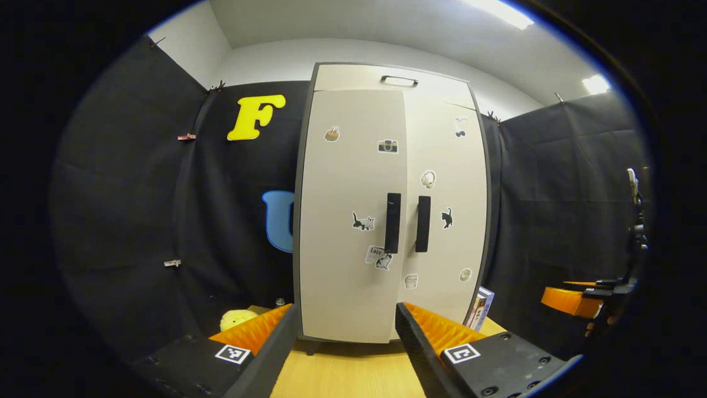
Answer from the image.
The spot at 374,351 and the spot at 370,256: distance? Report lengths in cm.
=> 43 centimeters
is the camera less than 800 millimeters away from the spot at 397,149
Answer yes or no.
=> yes
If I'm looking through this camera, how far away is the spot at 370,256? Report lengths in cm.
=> 43 centimeters
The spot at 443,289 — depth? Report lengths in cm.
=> 45 centimeters
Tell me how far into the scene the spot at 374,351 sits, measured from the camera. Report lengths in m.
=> 0.48 meters
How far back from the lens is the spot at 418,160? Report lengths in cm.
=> 48 centimeters
